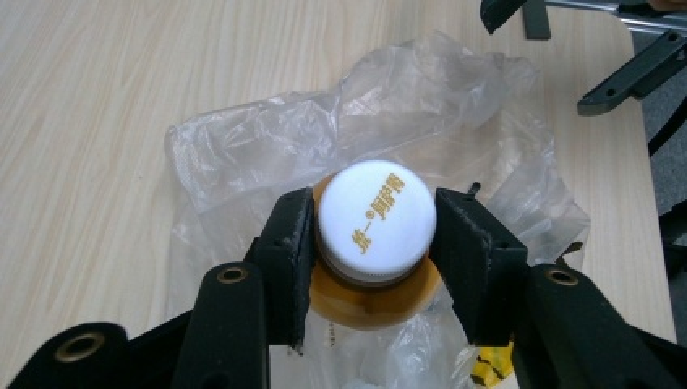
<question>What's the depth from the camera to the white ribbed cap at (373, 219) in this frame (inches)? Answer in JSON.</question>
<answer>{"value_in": 2.9}</answer>
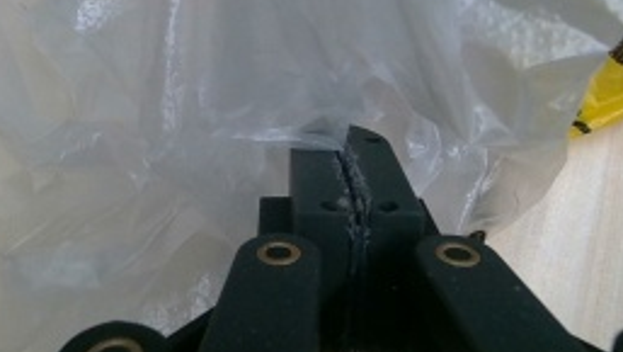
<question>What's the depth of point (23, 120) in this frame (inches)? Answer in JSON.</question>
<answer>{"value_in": 6.2}</answer>
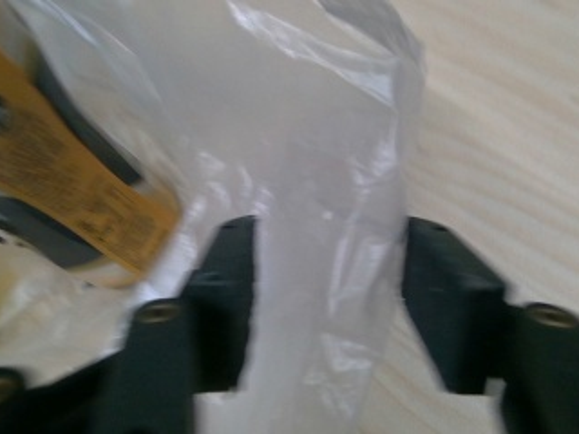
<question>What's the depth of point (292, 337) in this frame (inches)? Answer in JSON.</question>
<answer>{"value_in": 6.7}</answer>
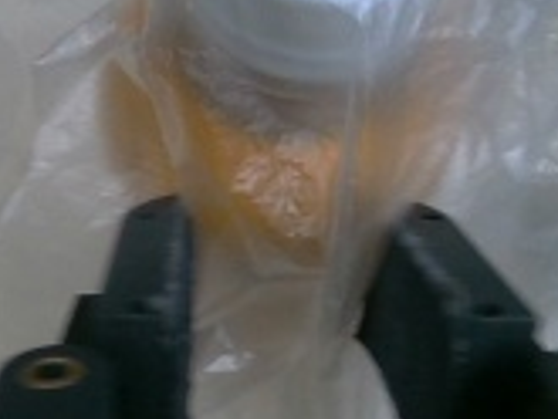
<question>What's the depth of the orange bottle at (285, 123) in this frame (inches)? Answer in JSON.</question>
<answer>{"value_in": 3.3}</answer>
